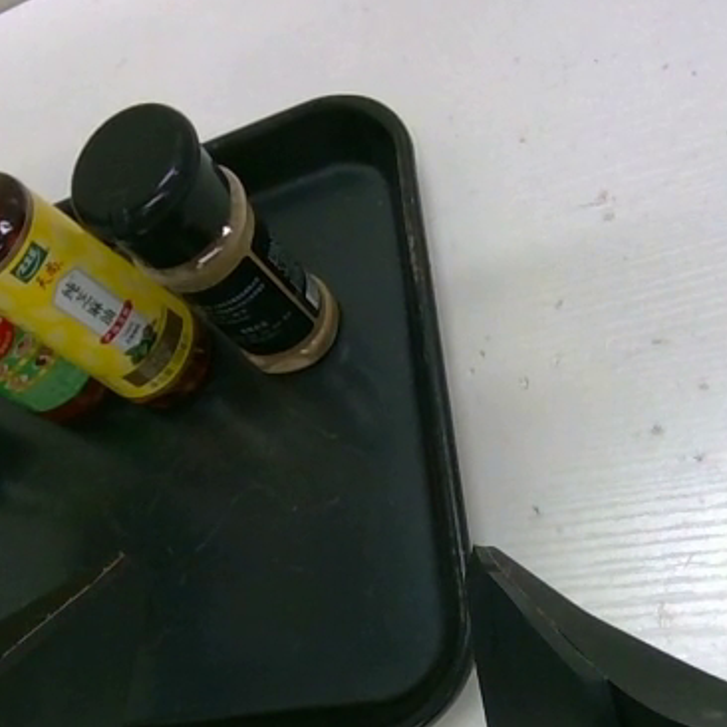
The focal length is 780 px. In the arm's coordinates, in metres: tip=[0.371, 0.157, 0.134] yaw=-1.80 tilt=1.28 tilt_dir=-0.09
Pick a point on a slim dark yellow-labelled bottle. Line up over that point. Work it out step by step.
Slim dark yellow-labelled bottle: pixel (10, 247)
Where the gripper would land: (457, 645)
Gap right in the picture: about -0.097 m
Gap up in the picture: about 0.109 m
Picture right, in the arm's axes = (cos(yaw), sin(yaw)) = (cos(-1.80), sin(-1.80)) = (-0.227, -0.974)
Picture up, in the arm's axes = (-sin(yaw), cos(yaw)) = (0.974, -0.227)
Move = gap right * picture right + gap up * picture up = -0.097 * (-0.227, -0.974) + 0.109 * (0.974, -0.227) = (0.128, 0.070) m
Goal = tip + move = (0.371, 0.157) + (0.128, 0.070) = (0.499, 0.227) m
Distance to move = sqrt(0.128^2 + 0.070^2) = 0.146 m
Already lined up (within 0.02 m)? 0.146 >= 0.02, so no
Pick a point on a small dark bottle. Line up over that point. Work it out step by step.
Small dark bottle: pixel (151, 193)
Where the gripper would land: (457, 645)
Gap right in the picture: about -0.046 m
Gap up in the picture: about 0.107 m
Picture right, in the arm's axes = (cos(yaw), sin(yaw)) = (cos(-1.80), sin(-1.80)) = (-0.227, -0.974)
Picture up, in the arm's axes = (-sin(yaw), cos(yaw)) = (0.974, -0.227)
Move = gap right * picture right + gap up * picture up = -0.046 * (-0.227, -0.974) + 0.107 * (0.974, -0.227) = (0.115, 0.021) m
Goal = tip + move = (0.371, 0.157) + (0.115, 0.021) = (0.486, 0.178) m
Distance to move = sqrt(0.115^2 + 0.021^2) = 0.117 m
Already lined up (within 0.02 m)? 0.117 >= 0.02, so no
